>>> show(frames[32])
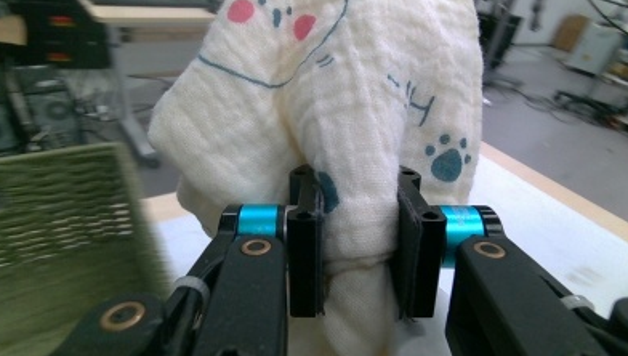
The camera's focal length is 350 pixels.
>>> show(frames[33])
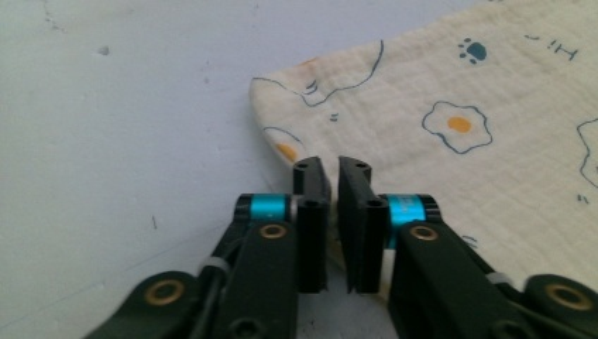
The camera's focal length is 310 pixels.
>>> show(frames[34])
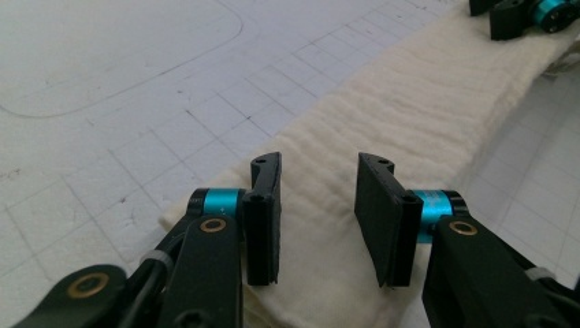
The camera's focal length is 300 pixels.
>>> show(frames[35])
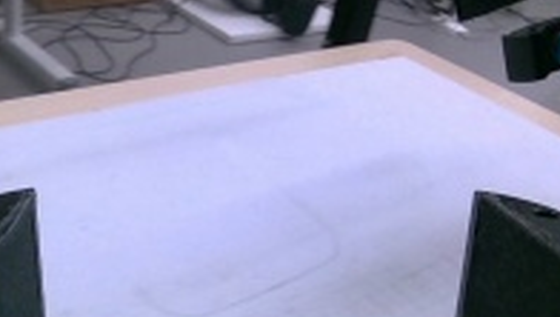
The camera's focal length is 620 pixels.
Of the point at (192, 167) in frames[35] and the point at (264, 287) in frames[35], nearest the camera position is the point at (264, 287) in frames[35].
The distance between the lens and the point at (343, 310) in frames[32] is 95 mm.
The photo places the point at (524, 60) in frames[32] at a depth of 4294 mm.
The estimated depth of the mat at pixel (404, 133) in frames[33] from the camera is 131 mm.
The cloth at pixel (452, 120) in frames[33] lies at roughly 138 mm from the camera.
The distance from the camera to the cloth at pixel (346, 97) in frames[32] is 95 mm.
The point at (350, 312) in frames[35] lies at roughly 363 mm from the camera.
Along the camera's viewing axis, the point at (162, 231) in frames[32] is 396 mm out.
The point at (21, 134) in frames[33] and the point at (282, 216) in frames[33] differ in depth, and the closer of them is the point at (282, 216) in frames[33].
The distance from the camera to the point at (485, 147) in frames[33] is 132 mm.
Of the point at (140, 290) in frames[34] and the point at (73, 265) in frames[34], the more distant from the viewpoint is the point at (73, 265) in frames[34].
